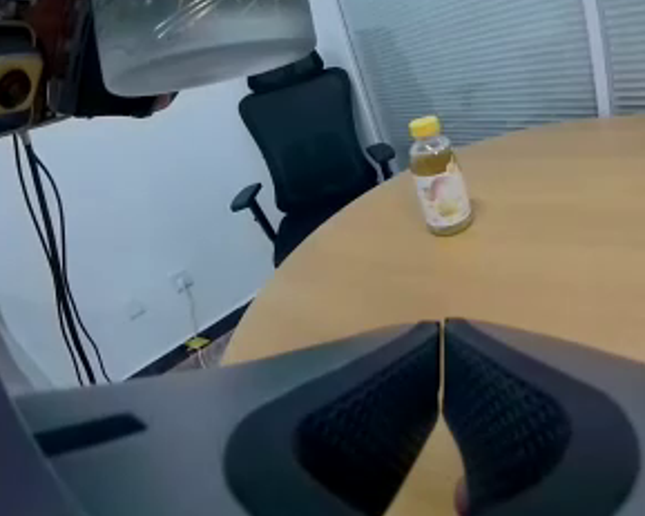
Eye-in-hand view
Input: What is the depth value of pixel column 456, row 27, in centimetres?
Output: It's 78.8 centimetres away.
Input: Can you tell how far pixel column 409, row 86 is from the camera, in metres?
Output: Roughly 1.129 metres from the viewpoint.
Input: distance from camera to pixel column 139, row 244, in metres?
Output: Roughly 1.569 metres.
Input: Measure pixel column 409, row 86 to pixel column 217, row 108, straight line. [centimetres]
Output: ~86.5 centimetres
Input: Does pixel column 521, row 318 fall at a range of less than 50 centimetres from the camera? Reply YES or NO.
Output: YES
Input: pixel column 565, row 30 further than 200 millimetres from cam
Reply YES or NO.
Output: YES
